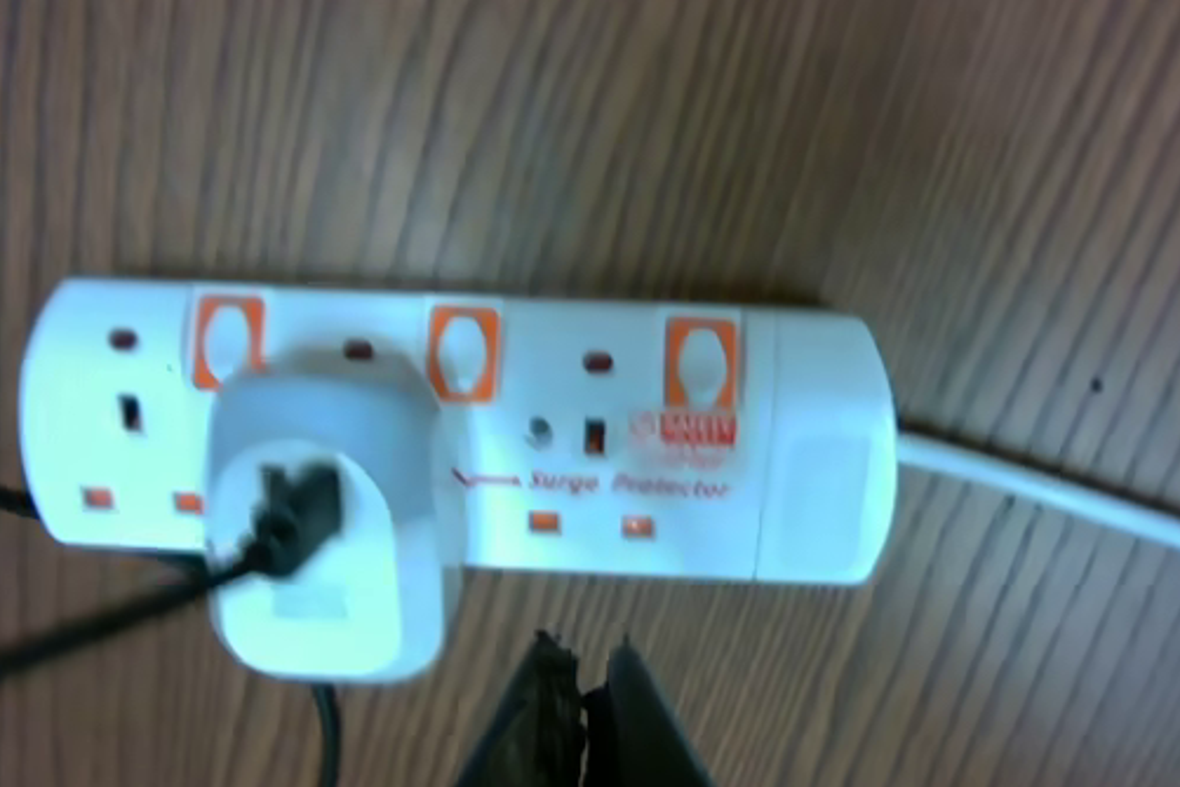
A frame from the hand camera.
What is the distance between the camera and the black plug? 138 millimetres.
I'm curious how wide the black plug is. 15 millimetres.
